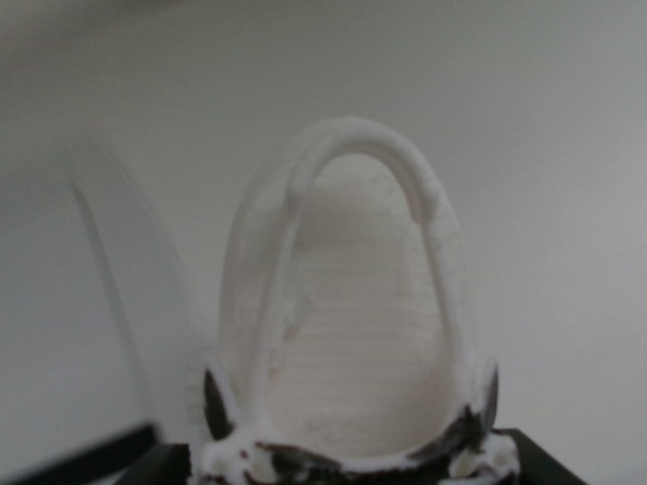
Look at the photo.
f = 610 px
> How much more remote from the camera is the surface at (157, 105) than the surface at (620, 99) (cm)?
3.4 cm
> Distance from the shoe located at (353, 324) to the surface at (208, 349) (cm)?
5.9 cm
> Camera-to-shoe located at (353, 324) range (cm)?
19.4 cm
